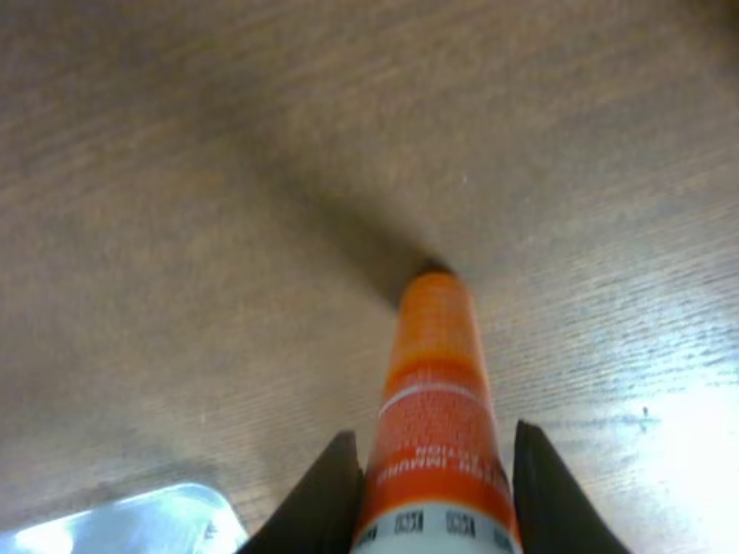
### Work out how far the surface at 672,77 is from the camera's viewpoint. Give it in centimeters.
16.5 centimeters

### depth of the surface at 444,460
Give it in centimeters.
8.2 centimeters

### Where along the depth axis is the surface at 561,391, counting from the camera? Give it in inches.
8.0 inches

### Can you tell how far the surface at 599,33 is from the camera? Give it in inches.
6.5 inches

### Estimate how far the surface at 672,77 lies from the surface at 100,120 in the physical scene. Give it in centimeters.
20.5 centimeters

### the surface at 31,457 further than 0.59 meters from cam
no

